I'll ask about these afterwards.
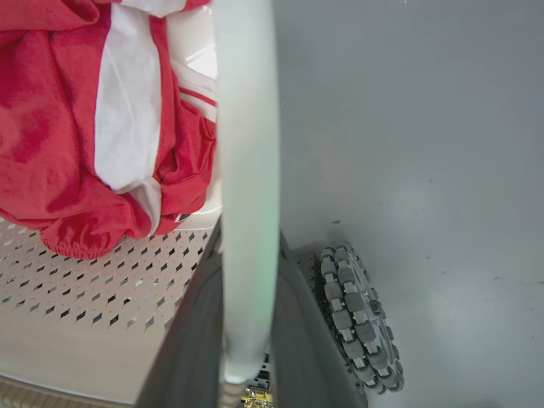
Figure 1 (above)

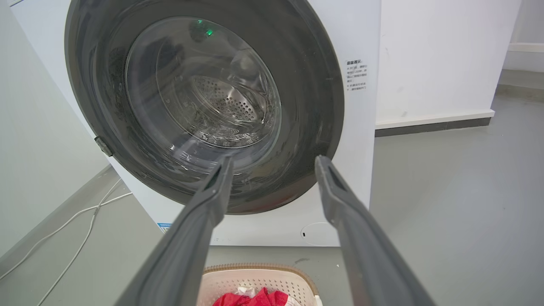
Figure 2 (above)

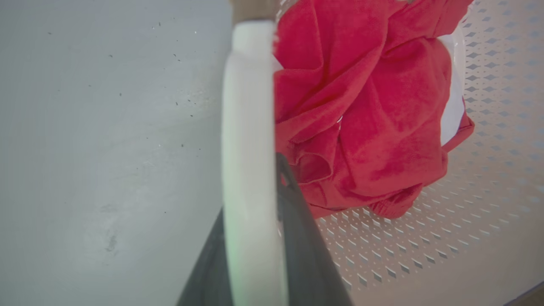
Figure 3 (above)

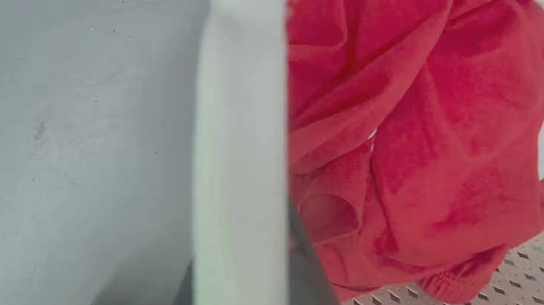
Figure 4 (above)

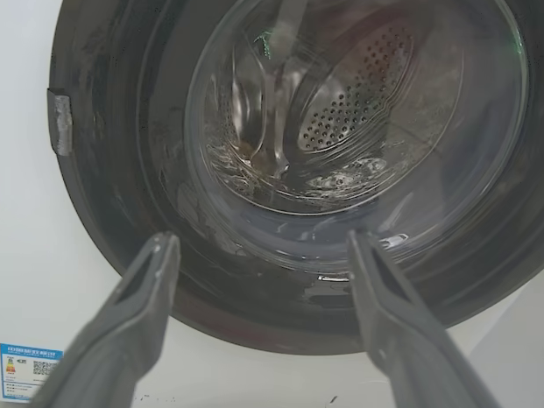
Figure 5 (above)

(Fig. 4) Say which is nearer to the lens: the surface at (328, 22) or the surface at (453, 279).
The surface at (328, 22).

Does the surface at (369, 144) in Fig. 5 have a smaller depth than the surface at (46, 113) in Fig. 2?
Yep.

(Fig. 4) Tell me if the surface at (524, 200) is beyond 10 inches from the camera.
Nope.

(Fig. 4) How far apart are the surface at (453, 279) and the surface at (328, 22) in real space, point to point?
Approximately 6.8 inches.

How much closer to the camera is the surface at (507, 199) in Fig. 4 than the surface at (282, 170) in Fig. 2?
9.0 inches.

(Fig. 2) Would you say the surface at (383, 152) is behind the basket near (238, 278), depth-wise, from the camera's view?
Yep.

